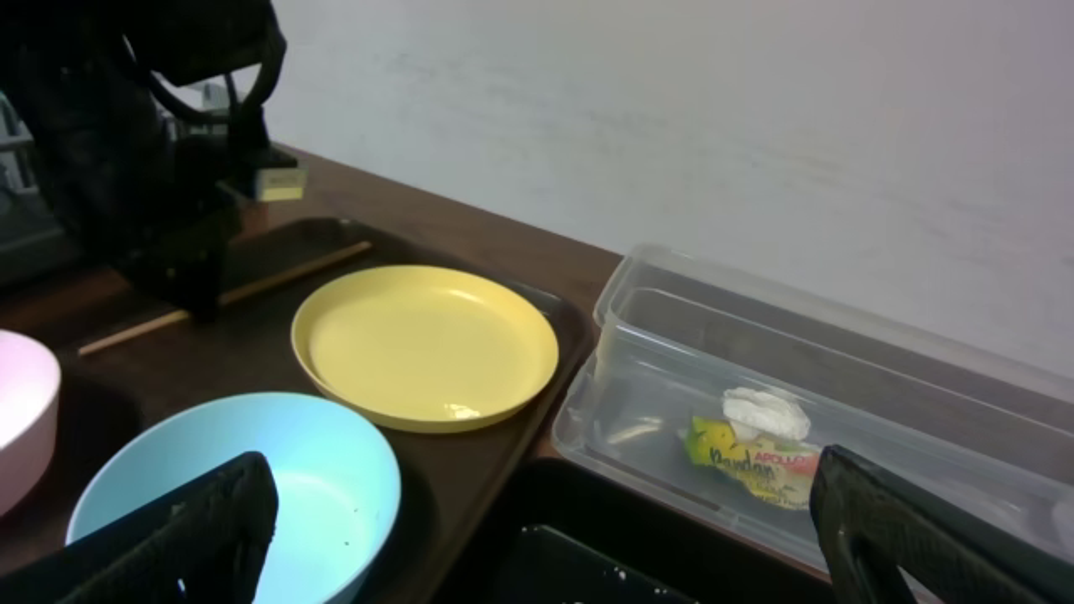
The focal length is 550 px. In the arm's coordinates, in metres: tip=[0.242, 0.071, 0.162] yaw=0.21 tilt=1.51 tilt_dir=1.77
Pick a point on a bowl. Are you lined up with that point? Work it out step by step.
Bowl: pixel (27, 359)
Going straight down, the gripper lands: below the picture
Gap right in the picture ≈ -0.229 m
Gap up in the picture ≈ 0.149 m
Picture right, in the arm's axes = (cos(yaw), sin(yaw)) = (cos(0.21), sin(0.21)) = (0.978, 0.208)
Picture up, in the arm's axes = (-sin(yaw), cos(yaw)) = (-0.208, 0.978)
Move = gap right · picture right + gap up · picture up = -0.229 · (0.978, 0.208) + 0.149 · (-0.208, 0.978) = (-0.255, 0.098) m
New position = tip + move = (0.242, 0.071) + (-0.255, 0.098) = (-0.013, 0.169) m
Length of the move = √((-0.255)² + 0.098²) = 0.273 m
Lined up (within 0.02 m)? 0.273 ≥ 0.02, so no
